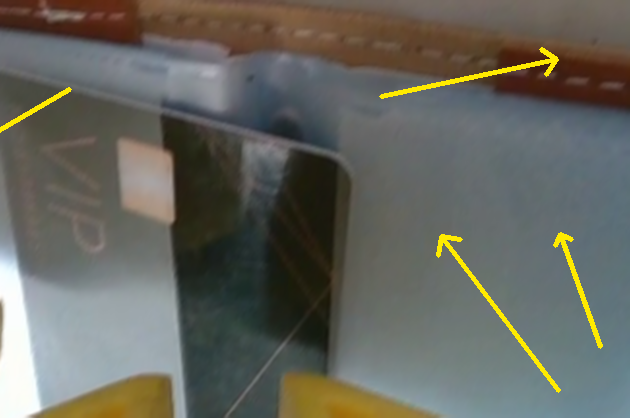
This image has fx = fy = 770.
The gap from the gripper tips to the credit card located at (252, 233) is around 2 cm.
